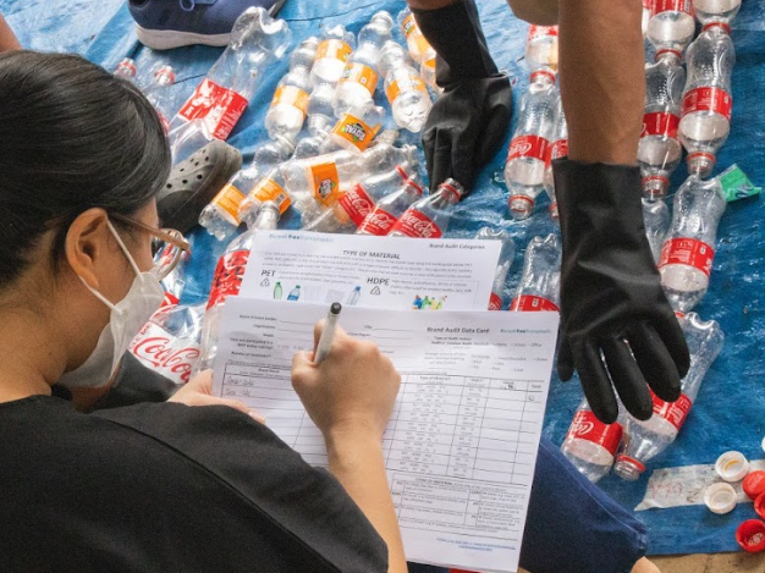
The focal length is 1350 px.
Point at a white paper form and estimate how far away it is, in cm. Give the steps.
Position in the image: (431, 414)
Edges: (224, 307), (532, 475)
Apparent span = √((532 − 224)² + (475 − 307)²) = 351 px
Physical span ≈ 28.8 cm
Depth = focal length × physical span ÷ apparent span = 1350 × 28.8 ÷ 351 = 110.8 cm
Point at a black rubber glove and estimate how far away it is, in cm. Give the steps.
Position in the image: (612, 295)
Edges: (588, 163), (637, 417)
Apparent span = √((637 − 588)² + (417 − 163)²) = 259 px
Physical span ≈ 23.3 cm
Depth = focal length × physical span ÷ apparent span = 1350 × 23.3 ÷ 259 = 121.4 cm
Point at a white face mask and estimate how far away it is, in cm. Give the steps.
Position in the image: (117, 326)
Edges: (88, 386), (144, 273)
Apparent span = √((144 − 88)² + (386 − 273)²) = 126 px
Physical span ≈ 10.0 cm
Depth = focal length × physical span ÷ apparent span = 1350 × 10.0 ÷ 126 = 107.1 cm
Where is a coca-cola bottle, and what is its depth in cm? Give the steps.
Position in the image: (664, 411)
Edges: (625, 478), (715, 321)
Apparent span = √((715 − 625)² + (478 − 321)²) = 181 px
Physical span ≈ 19.9 cm
Depth = focal length × physical span ÷ apparent span = 1350 × 19.9 ÷ 181 = 148.4 cm
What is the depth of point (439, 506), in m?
1.078
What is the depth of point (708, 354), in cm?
151.0
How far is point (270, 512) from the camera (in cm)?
89.3
